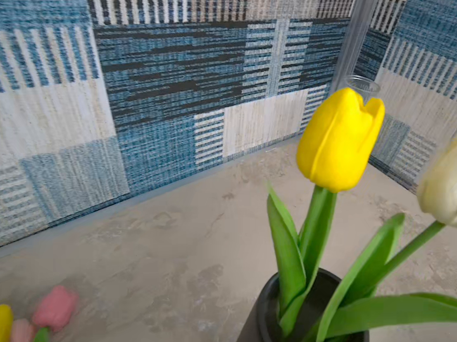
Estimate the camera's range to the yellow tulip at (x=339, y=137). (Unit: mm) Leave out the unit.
120
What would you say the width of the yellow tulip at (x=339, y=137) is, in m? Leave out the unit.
0.031
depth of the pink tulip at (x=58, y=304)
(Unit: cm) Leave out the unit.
32.8
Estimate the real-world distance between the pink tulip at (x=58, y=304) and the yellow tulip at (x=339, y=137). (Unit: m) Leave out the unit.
0.369
